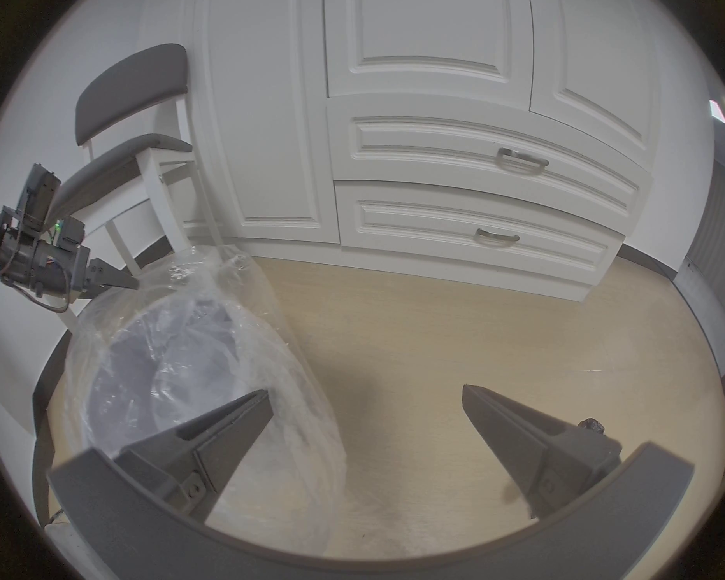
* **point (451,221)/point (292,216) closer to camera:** Point (451,221).
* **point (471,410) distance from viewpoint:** 3.2 inches.
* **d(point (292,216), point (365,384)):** 18.5 inches.
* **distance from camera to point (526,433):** 1.7 inches.
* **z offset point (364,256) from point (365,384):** 8.9 inches.
